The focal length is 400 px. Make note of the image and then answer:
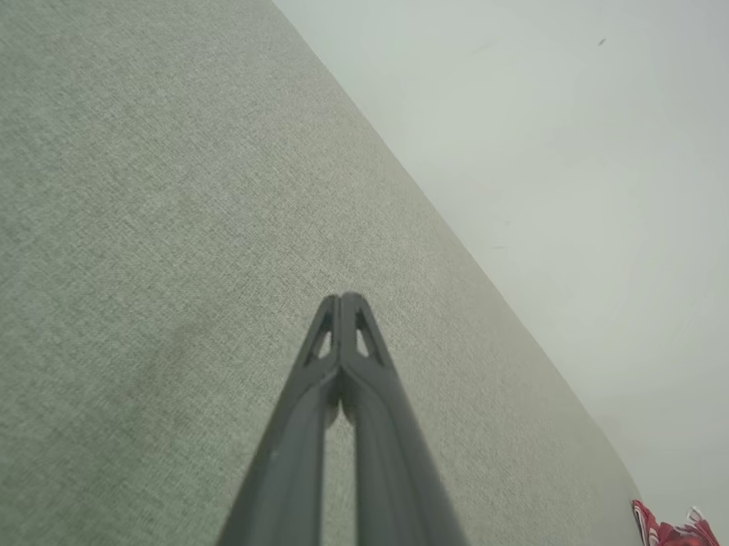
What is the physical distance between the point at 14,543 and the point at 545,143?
0.662 meters

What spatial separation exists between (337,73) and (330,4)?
8.5 centimetres

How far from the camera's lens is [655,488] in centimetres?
90.0

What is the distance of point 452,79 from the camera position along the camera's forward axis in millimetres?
565

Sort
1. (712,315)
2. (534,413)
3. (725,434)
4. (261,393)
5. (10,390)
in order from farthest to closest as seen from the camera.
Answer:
(725,434), (712,315), (534,413), (261,393), (10,390)

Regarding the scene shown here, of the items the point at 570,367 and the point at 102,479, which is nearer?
the point at 102,479

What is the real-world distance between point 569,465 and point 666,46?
0.520 m

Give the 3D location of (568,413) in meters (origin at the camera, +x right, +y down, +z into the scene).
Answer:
(0.234, 0.162, 0.454)

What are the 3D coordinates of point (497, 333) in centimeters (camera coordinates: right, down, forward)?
(12.9, 5.9, 38.8)

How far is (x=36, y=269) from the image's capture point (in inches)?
4.71

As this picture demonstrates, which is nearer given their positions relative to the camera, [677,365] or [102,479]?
[102,479]

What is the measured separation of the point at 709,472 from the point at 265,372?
112.2cm

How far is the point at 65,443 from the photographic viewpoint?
10.7cm

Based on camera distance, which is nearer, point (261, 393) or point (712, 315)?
point (261, 393)

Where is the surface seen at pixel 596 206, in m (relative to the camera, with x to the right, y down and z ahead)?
(0.350, -0.100, 0.619)

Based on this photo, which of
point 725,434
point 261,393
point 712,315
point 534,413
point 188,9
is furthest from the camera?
point 725,434

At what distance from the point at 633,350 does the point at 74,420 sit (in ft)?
2.797

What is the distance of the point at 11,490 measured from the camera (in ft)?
0.307

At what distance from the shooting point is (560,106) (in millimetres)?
563

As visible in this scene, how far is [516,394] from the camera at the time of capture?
1.140ft

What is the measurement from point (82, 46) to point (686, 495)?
1299mm

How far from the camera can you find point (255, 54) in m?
0.292

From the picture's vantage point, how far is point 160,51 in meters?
0.209
